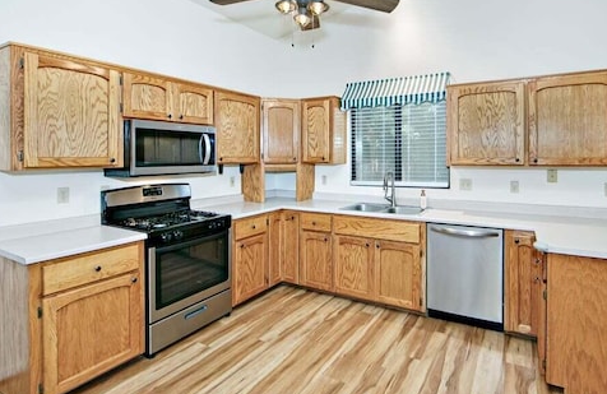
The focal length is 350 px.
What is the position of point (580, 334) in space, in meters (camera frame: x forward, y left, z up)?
(1.90, -1.64, -0.81)

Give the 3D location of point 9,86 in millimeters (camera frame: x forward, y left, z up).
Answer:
(2287, 1726, 666)

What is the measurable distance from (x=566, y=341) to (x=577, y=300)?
26cm

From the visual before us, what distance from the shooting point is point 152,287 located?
8.71 feet

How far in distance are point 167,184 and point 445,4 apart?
325cm

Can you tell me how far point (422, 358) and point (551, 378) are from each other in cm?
81

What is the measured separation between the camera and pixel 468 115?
2.97 metres

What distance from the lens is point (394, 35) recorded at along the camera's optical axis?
146 inches

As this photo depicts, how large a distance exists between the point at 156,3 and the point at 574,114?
3.68 meters

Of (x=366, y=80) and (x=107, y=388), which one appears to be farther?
(x=366, y=80)

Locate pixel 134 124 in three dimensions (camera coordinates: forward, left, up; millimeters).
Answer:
(2804, 1256, 556)

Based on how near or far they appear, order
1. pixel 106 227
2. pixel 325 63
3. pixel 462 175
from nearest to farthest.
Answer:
pixel 106 227
pixel 462 175
pixel 325 63

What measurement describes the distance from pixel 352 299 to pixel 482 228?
1.50m

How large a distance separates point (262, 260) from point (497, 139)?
2.52m

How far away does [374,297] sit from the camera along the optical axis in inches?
131

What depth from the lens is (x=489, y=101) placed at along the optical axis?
112 inches

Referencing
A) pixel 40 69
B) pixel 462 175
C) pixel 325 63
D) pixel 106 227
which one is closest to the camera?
pixel 40 69

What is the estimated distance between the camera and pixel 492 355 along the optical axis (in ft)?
8.06

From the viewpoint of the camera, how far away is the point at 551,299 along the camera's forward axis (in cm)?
199

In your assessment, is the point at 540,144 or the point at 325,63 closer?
the point at 540,144

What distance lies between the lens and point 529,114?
2.67m

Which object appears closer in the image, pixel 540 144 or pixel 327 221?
pixel 540 144

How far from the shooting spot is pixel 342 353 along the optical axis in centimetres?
263
